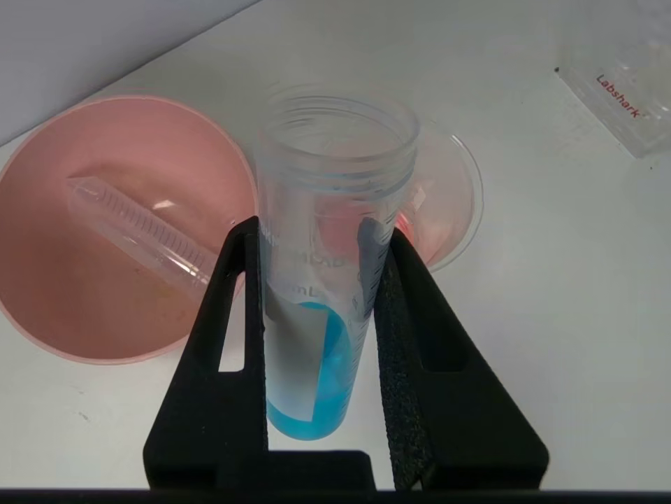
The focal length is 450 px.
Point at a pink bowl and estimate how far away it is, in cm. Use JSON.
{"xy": [85, 302], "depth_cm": 28.3}
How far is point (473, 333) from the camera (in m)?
0.29
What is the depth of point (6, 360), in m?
0.30
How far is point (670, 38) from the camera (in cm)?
29.3
